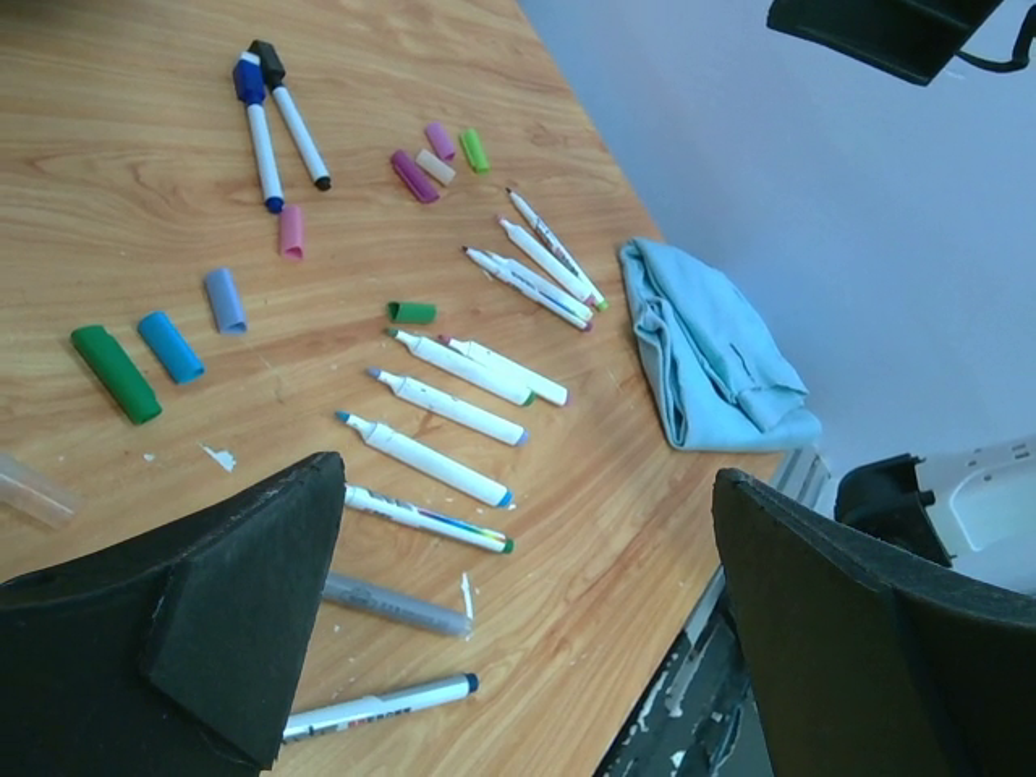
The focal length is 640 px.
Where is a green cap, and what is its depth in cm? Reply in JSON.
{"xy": [99, 348], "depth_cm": 24.1}
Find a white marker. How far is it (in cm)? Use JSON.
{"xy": [379, 436], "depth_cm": 31.9}
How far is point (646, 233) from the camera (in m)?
0.743
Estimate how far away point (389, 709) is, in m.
0.257
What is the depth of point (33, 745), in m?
0.062
